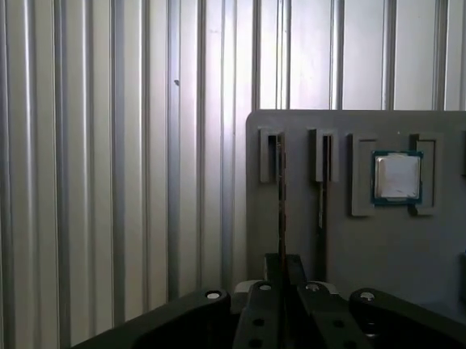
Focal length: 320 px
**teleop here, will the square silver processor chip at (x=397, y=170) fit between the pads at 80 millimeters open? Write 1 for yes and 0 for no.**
1

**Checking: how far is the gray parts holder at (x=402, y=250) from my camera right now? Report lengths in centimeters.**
About 23.4 centimeters

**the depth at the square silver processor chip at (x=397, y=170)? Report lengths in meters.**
About 0.219 meters

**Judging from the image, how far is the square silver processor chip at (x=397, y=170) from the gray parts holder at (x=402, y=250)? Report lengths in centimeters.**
About 6.3 centimeters

